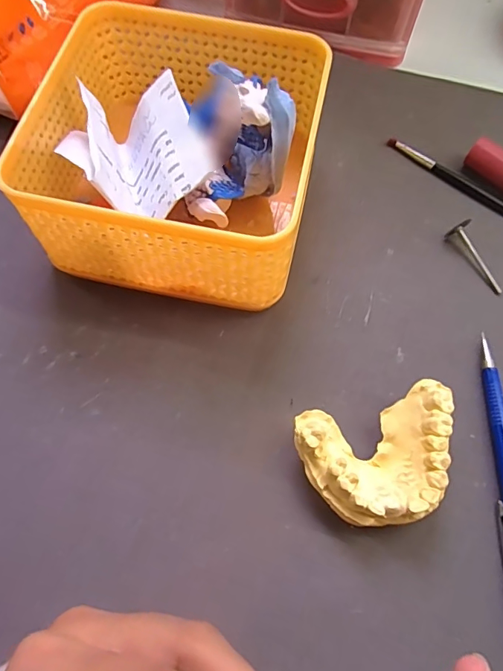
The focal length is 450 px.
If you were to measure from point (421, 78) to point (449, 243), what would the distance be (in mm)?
145

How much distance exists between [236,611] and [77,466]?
0.311ft

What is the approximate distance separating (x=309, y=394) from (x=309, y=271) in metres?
0.071

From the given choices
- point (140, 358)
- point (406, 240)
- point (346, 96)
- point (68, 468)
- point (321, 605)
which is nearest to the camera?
point (321, 605)

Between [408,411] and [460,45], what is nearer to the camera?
[408,411]

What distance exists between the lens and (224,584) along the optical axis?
18.4cm

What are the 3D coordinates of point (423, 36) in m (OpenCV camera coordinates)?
(0.123, -0.213, 0.331)

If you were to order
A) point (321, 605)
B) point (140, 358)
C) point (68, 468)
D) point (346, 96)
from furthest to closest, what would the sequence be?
point (346, 96), point (140, 358), point (68, 468), point (321, 605)

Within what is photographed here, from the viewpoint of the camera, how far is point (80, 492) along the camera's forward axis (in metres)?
0.198

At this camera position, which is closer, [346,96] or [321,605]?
[321,605]

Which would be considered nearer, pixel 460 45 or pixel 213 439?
pixel 213 439

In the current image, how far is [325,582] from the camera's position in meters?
0.185

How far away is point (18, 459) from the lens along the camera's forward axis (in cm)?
20.4

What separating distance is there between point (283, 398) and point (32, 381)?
4.91 inches

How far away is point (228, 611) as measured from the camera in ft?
0.589

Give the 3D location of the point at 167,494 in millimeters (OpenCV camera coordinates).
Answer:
(-38, 72, 200)

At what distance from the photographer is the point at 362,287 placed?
0.246m

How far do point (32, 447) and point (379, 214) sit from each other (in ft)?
0.735

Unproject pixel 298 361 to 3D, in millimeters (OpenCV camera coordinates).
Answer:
(24, 14, 227)

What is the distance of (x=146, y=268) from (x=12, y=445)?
0.342ft

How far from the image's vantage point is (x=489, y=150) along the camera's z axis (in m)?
0.265

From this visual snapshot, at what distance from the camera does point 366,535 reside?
0.630 ft

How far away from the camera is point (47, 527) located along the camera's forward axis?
19.3 centimetres
